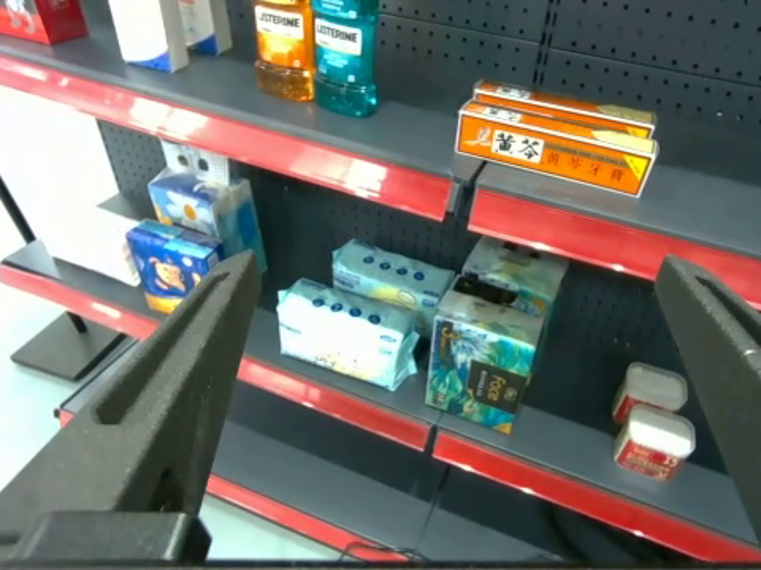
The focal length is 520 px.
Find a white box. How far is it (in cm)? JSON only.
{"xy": [146, 40], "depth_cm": 60.3}
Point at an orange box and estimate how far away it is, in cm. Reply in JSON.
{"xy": [598, 157], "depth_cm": 48.6}
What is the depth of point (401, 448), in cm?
108.7
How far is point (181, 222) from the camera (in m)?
0.821
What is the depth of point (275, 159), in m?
0.536
